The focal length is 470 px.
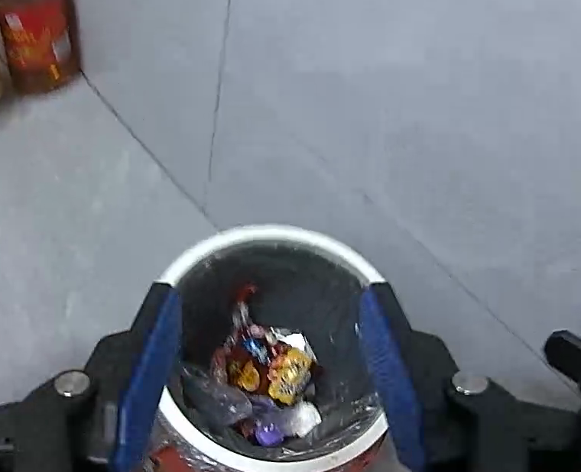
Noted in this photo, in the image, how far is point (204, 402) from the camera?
482 millimetres

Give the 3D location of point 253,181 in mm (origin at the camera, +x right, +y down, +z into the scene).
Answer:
(-50, -74, 631)

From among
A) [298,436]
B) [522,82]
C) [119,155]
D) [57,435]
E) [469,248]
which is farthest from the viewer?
[119,155]

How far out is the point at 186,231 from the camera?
2.551ft

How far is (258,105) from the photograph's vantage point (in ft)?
1.739

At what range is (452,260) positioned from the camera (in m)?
0.444

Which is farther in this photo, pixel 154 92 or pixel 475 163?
pixel 154 92

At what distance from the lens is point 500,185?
0.354m

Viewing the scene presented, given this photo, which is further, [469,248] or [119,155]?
[119,155]

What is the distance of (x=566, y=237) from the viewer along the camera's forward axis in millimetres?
330

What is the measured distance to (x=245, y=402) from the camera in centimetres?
48.7

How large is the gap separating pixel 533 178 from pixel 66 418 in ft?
1.147

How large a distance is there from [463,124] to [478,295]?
0.595ft

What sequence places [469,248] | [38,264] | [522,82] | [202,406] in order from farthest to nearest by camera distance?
[38,264], [202,406], [469,248], [522,82]

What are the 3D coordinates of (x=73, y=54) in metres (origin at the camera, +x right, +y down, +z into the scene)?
(-0.466, -0.377, 0.870)

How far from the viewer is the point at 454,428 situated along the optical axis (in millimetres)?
76

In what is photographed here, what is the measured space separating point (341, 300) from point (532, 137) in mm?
274

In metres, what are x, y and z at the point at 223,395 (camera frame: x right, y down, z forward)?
(-0.071, 0.176, 0.491)

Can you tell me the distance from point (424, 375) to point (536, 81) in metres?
0.277

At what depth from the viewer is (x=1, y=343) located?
1.962 ft

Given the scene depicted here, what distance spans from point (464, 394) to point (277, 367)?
0.461m

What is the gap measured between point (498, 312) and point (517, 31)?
10.72 inches

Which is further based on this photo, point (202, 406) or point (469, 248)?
point (202, 406)
